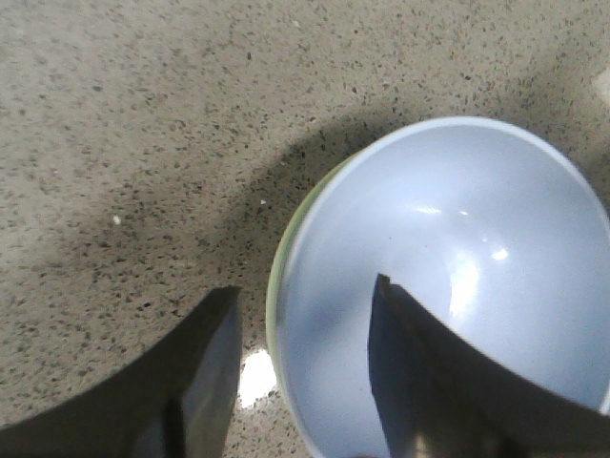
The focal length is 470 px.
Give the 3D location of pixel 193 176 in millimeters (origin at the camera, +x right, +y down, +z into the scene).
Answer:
(-51, -14, 213)

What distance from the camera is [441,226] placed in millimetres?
217

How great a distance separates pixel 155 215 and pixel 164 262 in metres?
0.021

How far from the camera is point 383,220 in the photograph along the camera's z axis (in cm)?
20.9

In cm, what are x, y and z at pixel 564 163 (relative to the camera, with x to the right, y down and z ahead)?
(9.0, -1.5, 16.4)

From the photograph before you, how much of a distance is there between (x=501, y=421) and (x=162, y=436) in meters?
0.047

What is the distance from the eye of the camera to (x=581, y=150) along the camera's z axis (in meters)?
0.248

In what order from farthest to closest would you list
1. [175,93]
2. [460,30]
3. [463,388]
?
[460,30], [175,93], [463,388]

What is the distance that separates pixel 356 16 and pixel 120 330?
183mm

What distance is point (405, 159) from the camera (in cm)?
17.7

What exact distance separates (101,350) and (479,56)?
0.749ft

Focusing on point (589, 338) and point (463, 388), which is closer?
point (463, 388)

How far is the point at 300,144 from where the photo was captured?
0.223 m

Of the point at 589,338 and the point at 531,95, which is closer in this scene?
the point at 589,338

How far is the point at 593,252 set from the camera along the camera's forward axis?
0.578ft

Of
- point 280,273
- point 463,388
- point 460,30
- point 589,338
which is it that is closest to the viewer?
point 463,388

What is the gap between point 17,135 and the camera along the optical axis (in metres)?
0.202

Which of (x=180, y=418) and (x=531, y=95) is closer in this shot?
(x=180, y=418)

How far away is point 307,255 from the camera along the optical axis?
7.36 inches

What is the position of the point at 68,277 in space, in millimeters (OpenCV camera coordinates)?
(-101, 29, 200)

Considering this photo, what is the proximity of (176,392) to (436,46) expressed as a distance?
21.8 cm

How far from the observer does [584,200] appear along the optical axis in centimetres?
16.9

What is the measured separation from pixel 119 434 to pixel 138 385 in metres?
0.013
